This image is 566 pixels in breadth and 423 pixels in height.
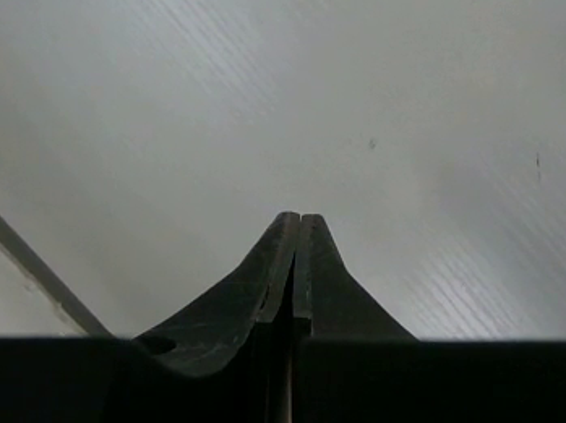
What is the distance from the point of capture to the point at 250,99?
295 millimetres

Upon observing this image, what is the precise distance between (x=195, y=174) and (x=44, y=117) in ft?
0.293

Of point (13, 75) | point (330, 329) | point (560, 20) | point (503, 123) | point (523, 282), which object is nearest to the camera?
point (330, 329)

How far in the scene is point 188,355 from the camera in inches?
2.87

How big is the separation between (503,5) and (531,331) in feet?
0.487

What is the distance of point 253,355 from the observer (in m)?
0.075

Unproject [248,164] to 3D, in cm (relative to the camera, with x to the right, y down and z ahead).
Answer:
(-1.6, -2.3, 30.8)

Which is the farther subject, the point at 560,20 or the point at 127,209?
the point at 127,209

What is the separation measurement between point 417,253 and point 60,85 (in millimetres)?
198

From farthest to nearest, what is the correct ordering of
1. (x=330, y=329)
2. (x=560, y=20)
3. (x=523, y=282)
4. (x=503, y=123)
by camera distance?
(x=523, y=282) > (x=503, y=123) > (x=560, y=20) > (x=330, y=329)

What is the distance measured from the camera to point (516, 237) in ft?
0.910

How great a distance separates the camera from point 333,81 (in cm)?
27.8

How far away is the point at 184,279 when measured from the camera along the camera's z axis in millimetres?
348

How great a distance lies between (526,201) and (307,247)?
0.181 metres

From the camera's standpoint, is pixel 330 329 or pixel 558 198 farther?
pixel 558 198

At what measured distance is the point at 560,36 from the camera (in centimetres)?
24.0

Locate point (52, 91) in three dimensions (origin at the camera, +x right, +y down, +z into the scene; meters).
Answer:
(-0.118, -0.062, 0.331)

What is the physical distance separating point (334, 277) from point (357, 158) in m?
0.190

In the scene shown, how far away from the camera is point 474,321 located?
0.984 ft

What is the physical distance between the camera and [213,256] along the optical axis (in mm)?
336

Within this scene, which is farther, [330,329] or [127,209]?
[127,209]

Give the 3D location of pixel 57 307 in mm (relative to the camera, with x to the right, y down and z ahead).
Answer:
(-129, 54, 381)
